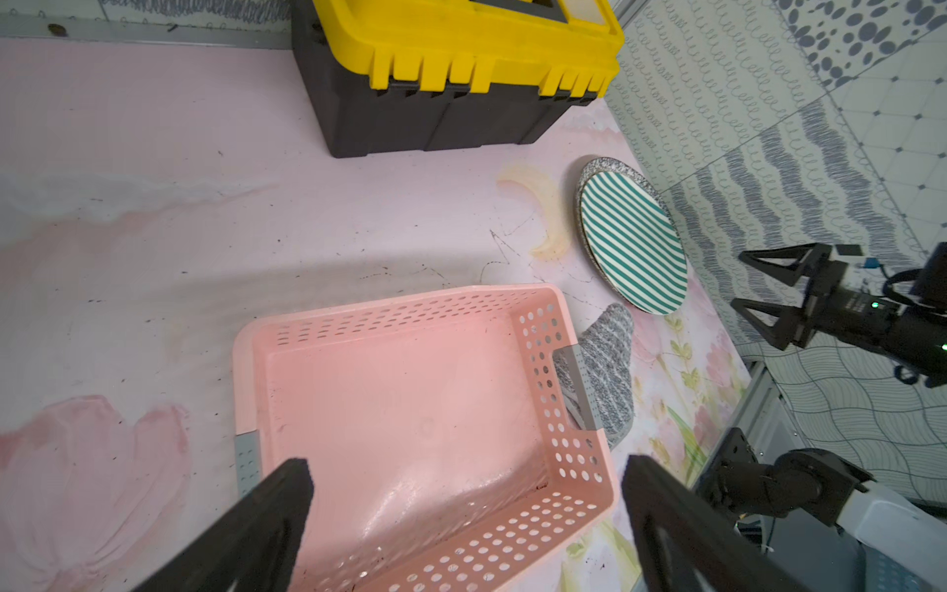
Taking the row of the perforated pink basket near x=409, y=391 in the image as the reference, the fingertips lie below it.
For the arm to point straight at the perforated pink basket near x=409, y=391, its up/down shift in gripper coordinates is 0.142 meters down.
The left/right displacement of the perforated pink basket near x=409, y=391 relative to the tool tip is 0.057 meters left.
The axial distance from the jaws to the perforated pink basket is 0.185 meters.
